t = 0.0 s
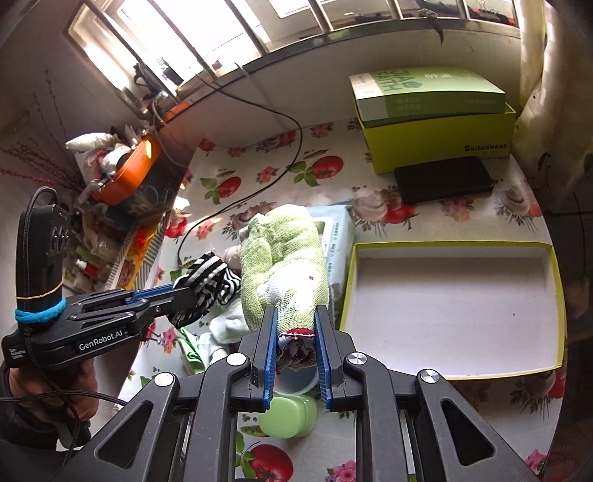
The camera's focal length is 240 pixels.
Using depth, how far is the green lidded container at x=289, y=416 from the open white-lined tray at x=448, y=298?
approx. 0.222 m

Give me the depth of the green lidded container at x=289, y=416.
approx. 0.192 m

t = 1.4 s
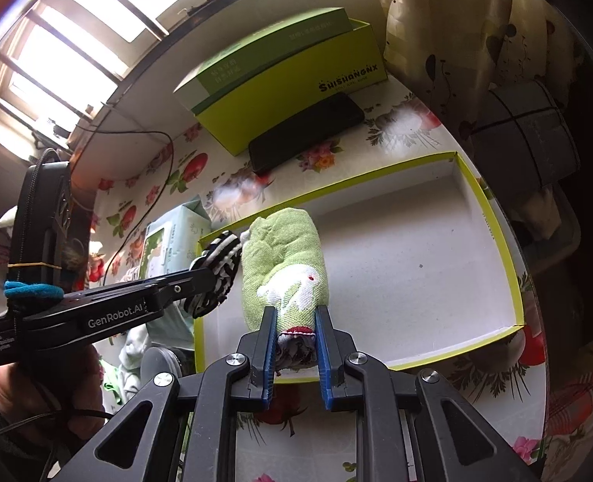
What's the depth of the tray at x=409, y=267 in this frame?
approx. 0.179 m

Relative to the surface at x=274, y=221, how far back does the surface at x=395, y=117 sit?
approx. 0.087 m

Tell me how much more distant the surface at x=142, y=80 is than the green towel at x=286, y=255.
approx. 0.178 m

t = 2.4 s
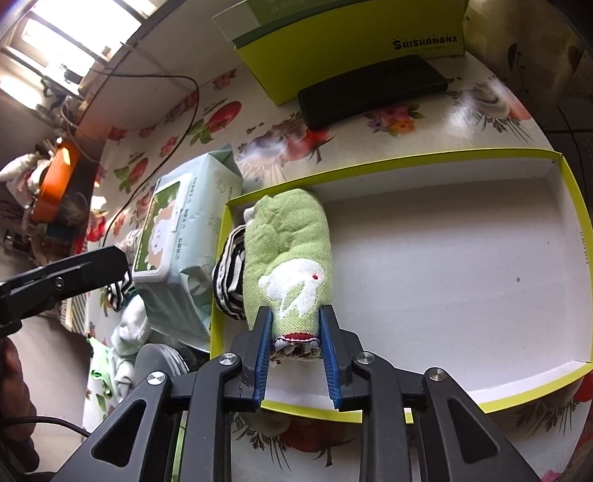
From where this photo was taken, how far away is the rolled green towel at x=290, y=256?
approx. 0.141 m

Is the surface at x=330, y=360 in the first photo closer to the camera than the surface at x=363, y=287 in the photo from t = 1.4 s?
yep

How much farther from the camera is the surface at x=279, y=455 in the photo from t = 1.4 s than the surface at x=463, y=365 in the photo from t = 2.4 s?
0.053 m

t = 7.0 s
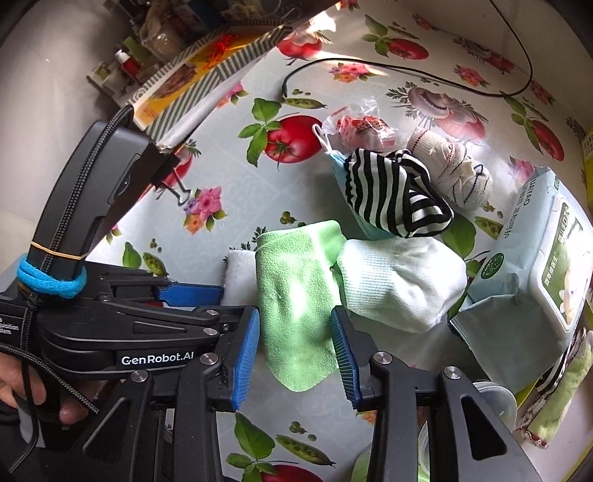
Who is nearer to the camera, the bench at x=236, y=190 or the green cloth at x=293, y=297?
the green cloth

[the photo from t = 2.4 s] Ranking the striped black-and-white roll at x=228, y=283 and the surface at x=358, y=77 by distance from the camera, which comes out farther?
the surface at x=358, y=77

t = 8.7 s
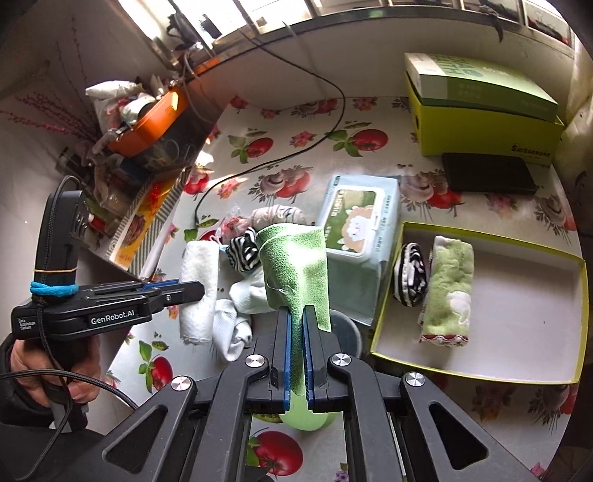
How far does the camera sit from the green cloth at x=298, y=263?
approx. 0.124 m

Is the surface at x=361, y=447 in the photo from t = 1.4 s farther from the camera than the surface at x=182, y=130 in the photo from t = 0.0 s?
nope

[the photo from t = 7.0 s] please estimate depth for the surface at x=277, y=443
approx. 0.151 m

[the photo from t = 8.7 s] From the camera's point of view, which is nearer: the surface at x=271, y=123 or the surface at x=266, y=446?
the surface at x=266, y=446

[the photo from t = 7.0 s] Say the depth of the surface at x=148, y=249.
approx. 0.248 m

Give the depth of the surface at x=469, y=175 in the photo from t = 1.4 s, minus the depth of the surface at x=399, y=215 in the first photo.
-0.176 m

